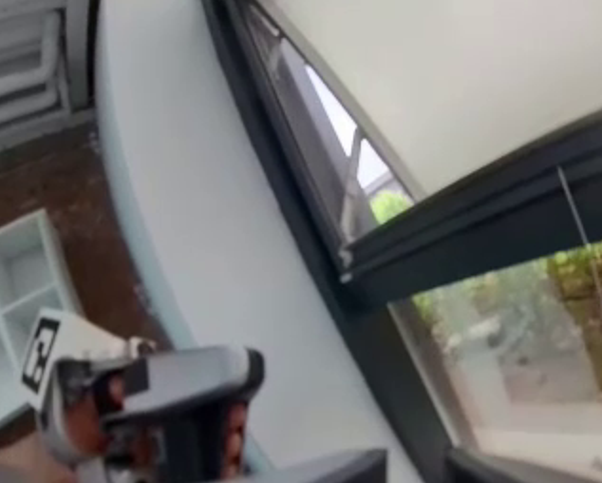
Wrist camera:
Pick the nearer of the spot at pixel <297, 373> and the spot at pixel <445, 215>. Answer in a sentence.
Depth-wise, of the spot at pixel <297, 373> and the spot at pixel <445, 215>, the nearer is the spot at pixel <445, 215>.
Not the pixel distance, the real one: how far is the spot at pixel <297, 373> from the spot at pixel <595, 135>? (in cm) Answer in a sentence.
The distance from the spot at pixel <297, 373> to the spot at pixel <595, 135> is 55.2 centimetres.
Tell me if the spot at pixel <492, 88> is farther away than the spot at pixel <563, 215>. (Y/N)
Y
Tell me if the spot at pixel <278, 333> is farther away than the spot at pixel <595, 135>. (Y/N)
Y
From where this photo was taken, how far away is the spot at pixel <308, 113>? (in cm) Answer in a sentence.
The spot at pixel <308, 113> sits 70.4 centimetres from the camera.
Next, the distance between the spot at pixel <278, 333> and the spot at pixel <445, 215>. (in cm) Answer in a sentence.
Taking depth into account, the spot at pixel <278, 333> and the spot at pixel <445, 215> are 34.9 centimetres apart.
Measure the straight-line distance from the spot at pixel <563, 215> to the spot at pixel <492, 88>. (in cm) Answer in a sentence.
Measured point to point, the spot at pixel <563, 215> and the spot at pixel <492, 88> are 39.2 centimetres apart.
